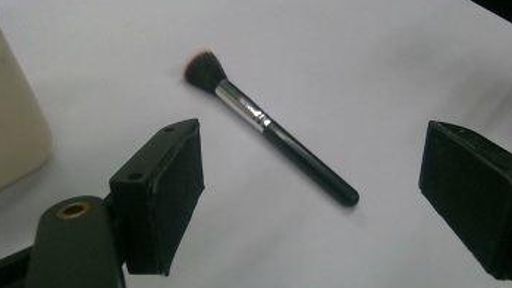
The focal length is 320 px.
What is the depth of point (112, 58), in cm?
23.5
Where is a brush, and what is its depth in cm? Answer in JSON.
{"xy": [206, 75], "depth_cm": 22.5}
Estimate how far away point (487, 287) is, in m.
0.192
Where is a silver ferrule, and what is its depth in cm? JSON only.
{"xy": [231, 96], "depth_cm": 22.2}
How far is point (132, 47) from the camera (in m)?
0.246
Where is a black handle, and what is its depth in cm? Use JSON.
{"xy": [283, 140], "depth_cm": 20.9}
